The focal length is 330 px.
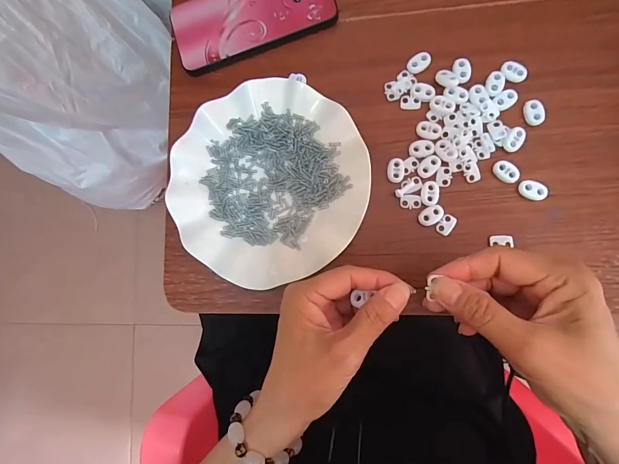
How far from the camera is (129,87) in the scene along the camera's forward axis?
1.833 ft

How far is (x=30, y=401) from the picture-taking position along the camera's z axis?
1.31m

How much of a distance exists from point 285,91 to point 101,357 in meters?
1.74

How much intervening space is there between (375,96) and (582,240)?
22.3cm

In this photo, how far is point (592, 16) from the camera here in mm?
300

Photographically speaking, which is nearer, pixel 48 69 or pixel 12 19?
pixel 12 19

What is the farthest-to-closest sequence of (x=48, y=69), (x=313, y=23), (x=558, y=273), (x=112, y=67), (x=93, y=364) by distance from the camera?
1. (x=93, y=364)
2. (x=112, y=67)
3. (x=48, y=69)
4. (x=313, y=23)
5. (x=558, y=273)

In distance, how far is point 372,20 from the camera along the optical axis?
33.3cm

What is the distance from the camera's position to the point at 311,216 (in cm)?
31.3

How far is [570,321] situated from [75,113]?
63.9 centimetres

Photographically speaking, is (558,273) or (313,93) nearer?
(558,273)

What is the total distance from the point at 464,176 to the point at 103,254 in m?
1.79

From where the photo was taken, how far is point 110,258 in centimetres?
168.0

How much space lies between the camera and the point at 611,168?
0.943 ft

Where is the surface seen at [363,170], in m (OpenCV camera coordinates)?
(0.048, -0.054, 0.296)

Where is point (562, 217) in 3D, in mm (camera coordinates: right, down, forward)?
(222, -13, 292)

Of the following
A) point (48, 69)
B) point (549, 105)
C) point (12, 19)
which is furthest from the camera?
point (48, 69)

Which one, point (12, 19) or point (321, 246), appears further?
point (12, 19)

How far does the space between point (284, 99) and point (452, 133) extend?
0.16 meters

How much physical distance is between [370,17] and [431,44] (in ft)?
0.22

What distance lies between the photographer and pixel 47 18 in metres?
0.45

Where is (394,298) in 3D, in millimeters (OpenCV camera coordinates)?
(57, 44, 221)

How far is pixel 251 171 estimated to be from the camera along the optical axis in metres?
0.33
